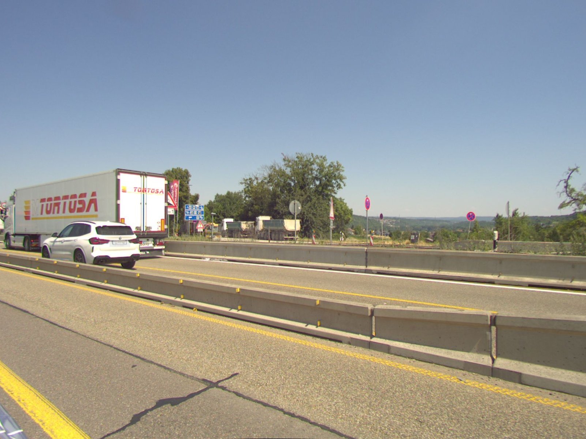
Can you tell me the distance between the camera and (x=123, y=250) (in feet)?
35.1

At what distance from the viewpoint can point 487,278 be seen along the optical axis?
1002 cm

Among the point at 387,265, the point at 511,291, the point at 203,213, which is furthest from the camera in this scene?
the point at 203,213

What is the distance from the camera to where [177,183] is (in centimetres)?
1730

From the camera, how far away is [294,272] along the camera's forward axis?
13000mm

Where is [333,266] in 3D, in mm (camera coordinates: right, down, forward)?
(1376, 1601, 12770)

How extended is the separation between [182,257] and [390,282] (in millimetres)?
10889

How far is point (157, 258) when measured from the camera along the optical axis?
11.6 m

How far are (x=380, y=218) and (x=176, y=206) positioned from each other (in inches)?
965

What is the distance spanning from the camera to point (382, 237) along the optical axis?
12718mm

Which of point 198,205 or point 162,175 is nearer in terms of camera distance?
point 162,175

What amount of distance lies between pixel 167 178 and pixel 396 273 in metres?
11.3

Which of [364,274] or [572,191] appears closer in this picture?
[364,274]

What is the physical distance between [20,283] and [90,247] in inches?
79.8

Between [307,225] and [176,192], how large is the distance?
42.3 metres

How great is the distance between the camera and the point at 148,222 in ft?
52.9

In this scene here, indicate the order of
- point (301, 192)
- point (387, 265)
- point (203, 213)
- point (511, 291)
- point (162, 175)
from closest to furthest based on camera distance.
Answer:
point (511, 291) < point (387, 265) < point (162, 175) < point (203, 213) < point (301, 192)

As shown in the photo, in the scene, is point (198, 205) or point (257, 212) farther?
point (257, 212)

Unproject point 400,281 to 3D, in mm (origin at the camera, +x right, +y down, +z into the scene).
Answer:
(3101, 1757, 10741)

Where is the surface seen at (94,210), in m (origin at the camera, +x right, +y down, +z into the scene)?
(-9.42, -0.41, 16.91)

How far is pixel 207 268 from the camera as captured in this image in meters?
14.3

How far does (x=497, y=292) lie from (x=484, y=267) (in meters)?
1.00

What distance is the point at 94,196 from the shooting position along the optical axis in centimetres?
1693
